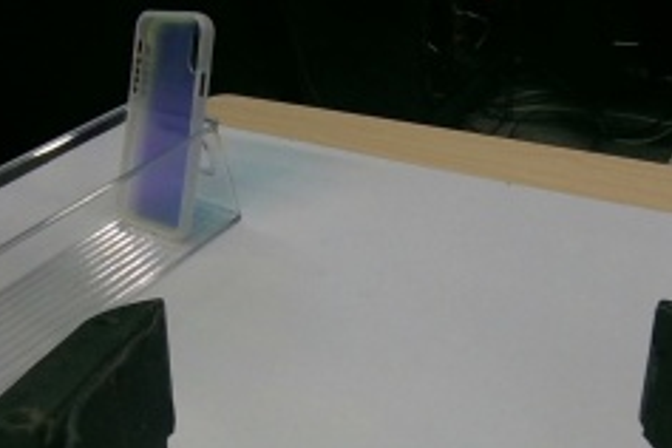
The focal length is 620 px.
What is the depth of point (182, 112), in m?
0.404
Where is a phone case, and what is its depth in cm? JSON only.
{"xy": [171, 35], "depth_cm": 40.2}
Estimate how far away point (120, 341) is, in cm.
8.4
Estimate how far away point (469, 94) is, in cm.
183.5
